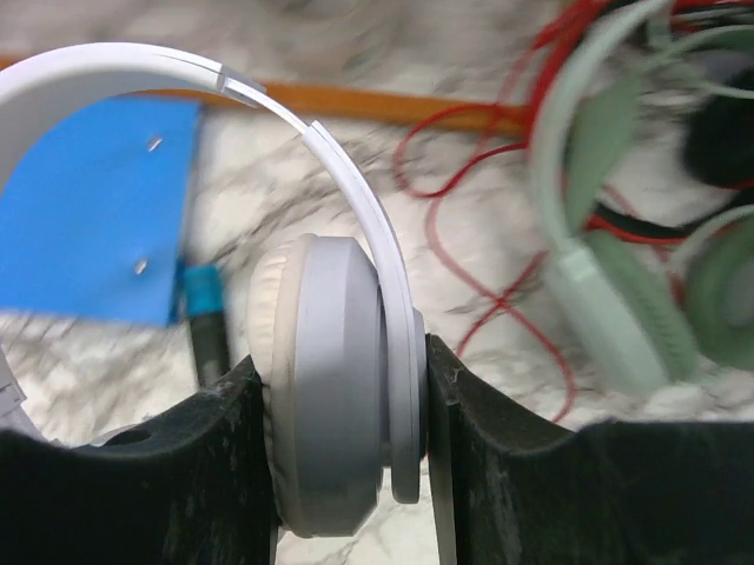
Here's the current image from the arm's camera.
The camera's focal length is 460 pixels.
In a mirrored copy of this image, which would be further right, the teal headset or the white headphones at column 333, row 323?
The white headphones.
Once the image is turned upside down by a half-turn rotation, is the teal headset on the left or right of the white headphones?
Left.
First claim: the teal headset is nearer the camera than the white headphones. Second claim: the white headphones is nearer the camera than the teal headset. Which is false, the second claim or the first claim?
The first claim.
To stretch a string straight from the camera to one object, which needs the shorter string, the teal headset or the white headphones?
The white headphones.
